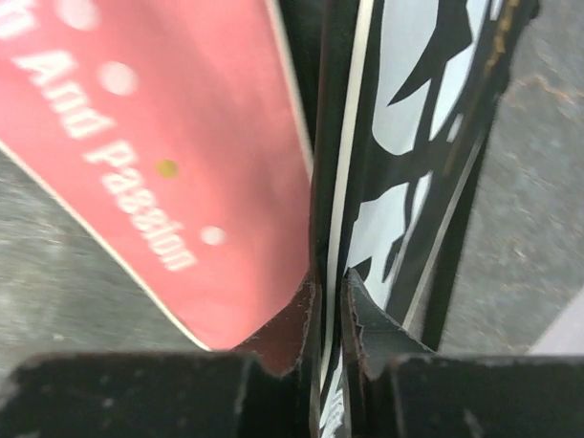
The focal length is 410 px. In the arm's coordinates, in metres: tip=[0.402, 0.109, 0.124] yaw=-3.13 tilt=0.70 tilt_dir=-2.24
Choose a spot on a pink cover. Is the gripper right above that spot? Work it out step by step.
Pink cover: at (129, 93)
Spot straight below the gripper: (267, 219)
Offset right in the image ≈ -0.054 m
Offset up in the image ≈ 0.063 m
Image right, in the arm's axes = (cos(yaw), sin(yaw)) = (cos(-3.13), sin(-3.13)) = (-1.000, -0.012)
Image up, in the arm's axes = (-sin(yaw), cos(yaw)) = (0.012, -1.000)
Move = offset right × image right + offset up × image up = -0.054 × (-1.000, -0.012) + 0.063 × (0.012, -1.000) = (0.055, -0.062) m
New position = tip + move = (0.402, 0.109) + (0.055, -0.062) = (0.457, 0.047) m
Length of the move = √(0.055² + (-0.062)²) = 0.083 m
Lined up (within 0.02 m)? 0.083 ≥ 0.02, so no
